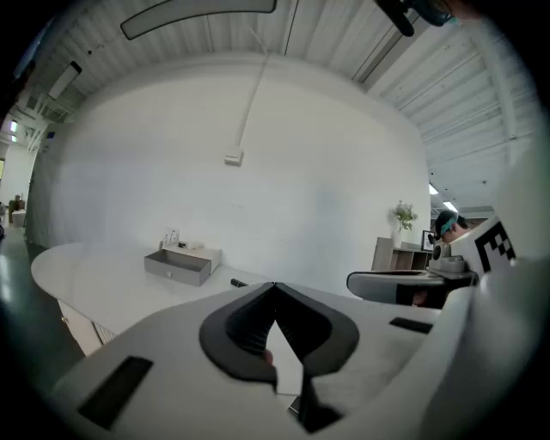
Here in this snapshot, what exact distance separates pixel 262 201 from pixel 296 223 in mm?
218

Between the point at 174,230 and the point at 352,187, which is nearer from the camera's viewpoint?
the point at 174,230

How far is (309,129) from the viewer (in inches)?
28.00

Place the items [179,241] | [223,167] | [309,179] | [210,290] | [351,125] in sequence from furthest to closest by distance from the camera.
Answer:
1. [351,125]
2. [309,179]
3. [223,167]
4. [179,241]
5. [210,290]

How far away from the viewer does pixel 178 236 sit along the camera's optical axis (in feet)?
1.971

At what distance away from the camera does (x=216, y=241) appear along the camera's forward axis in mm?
632

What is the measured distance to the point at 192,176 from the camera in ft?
2.033

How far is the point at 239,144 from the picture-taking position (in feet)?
2.146

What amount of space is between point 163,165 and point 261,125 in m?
0.631

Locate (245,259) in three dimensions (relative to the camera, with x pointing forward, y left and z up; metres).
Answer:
(0.648, 0.151, -0.202)

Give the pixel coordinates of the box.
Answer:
(178, 262)

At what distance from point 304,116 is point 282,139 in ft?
0.862

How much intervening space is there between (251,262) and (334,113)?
1161mm

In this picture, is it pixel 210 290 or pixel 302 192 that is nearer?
pixel 210 290

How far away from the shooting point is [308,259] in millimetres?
693

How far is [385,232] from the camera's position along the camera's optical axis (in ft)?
2.562

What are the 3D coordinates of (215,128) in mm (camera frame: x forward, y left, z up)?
(636, 350, 544)

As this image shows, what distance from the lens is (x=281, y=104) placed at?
69.2 cm
